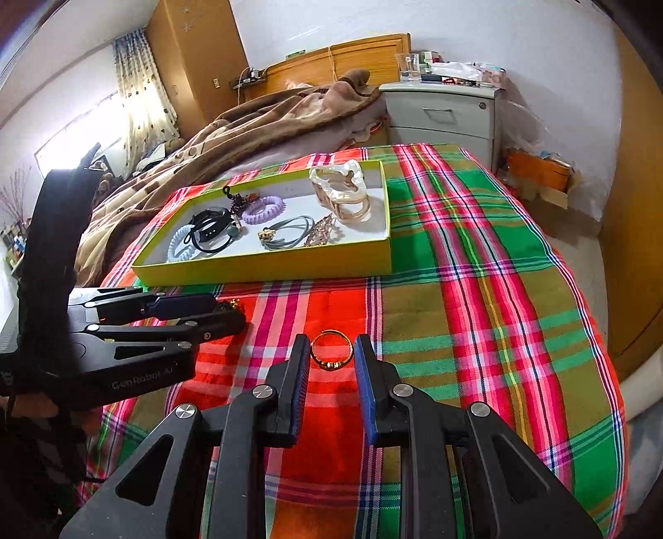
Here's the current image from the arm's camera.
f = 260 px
[request] What's the camera's distance to point [317, 100]?
Options: 7.548 m | 0.916 m | 1.850 m | 3.736 m
[reply] 0.916 m
[request] Compute the norm of the vector from point [232, 110] to point [299, 465].
Options: 0.838 m | 1.624 m
[reply] 1.624 m
[request] Find the distance between point [299, 465] and the camera.
Options: 0.105 m | 0.012 m | 0.025 m | 0.051 m
[reply] 0.105 m
[request] Pick the nearer of point [232, 110] and point [361, 287].
Options: point [361, 287] | point [232, 110]
[reply] point [361, 287]
